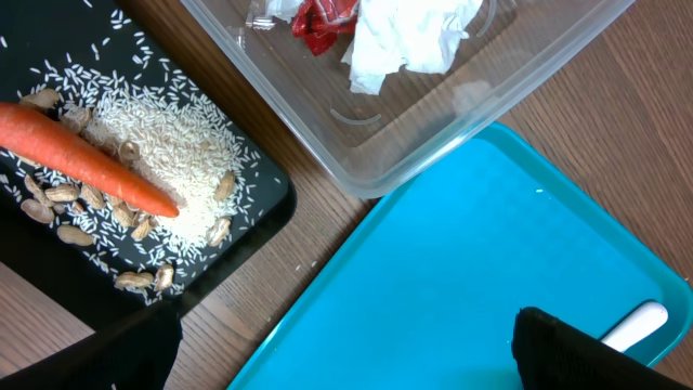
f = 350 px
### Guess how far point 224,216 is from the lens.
About 27.6 cm

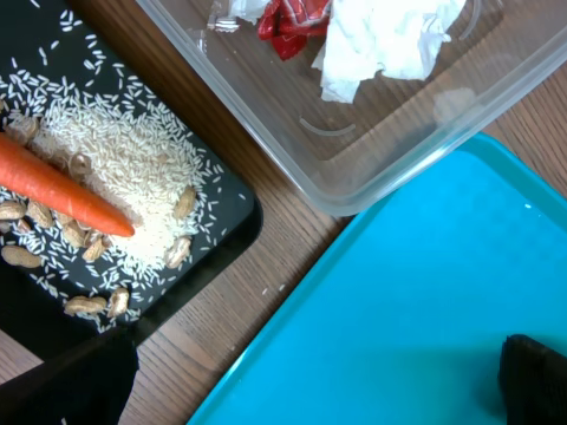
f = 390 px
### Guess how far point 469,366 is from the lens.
About 30.7 cm

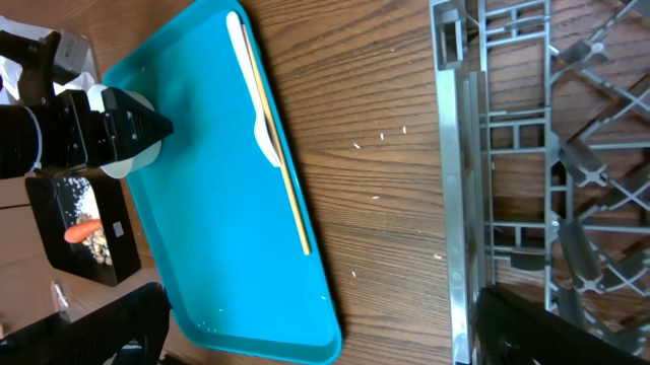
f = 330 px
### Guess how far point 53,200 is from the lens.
About 64.2 cm

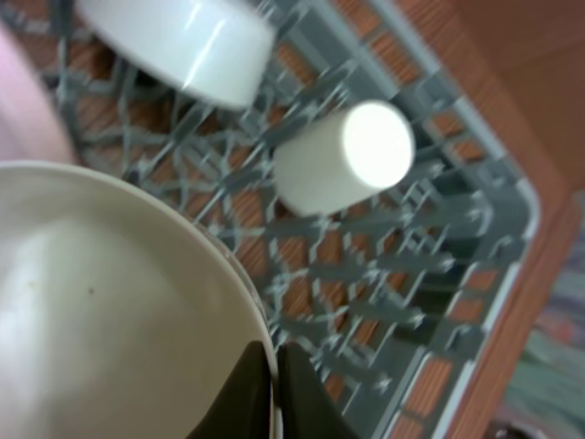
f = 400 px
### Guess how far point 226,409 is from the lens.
About 6.2 cm

